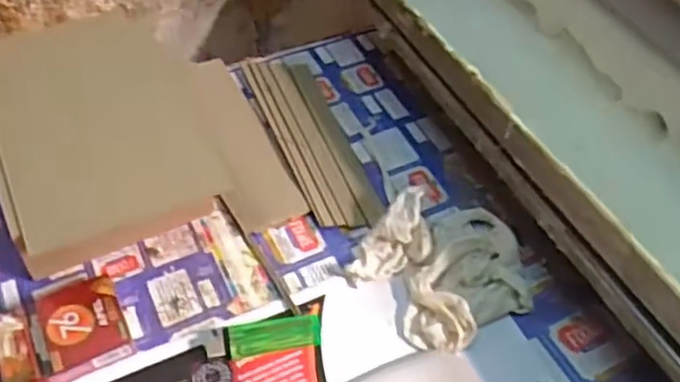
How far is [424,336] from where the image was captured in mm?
474

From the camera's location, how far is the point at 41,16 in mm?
645

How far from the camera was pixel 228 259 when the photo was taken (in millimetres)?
519

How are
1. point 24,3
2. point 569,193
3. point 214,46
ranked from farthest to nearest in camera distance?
point 214,46 → point 24,3 → point 569,193

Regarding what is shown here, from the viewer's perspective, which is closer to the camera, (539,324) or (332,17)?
(539,324)

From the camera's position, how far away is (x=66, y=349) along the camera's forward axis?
443 millimetres

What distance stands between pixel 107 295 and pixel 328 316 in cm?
16.0

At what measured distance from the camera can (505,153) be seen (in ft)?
1.639

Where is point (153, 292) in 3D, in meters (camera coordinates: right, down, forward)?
(-0.141, 0.077, 0.497)

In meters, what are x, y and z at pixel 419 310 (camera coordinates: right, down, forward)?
(0.059, 0.089, 0.490)

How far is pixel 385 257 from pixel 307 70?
0.235 m

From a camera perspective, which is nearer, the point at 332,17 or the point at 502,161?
the point at 502,161

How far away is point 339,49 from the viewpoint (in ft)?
2.248

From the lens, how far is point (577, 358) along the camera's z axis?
1.576 feet

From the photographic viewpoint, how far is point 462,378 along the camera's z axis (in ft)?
1.516

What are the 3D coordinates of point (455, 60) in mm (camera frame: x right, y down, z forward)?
(90, -102, 515)

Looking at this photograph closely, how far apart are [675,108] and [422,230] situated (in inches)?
7.87

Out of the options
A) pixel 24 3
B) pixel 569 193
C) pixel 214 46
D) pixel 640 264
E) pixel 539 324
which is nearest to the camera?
pixel 640 264

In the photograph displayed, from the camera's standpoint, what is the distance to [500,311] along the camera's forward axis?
0.491 meters

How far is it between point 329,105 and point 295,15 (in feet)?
0.687

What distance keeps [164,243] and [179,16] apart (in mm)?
318

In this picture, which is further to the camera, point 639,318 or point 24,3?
point 24,3

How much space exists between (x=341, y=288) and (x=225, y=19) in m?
0.404
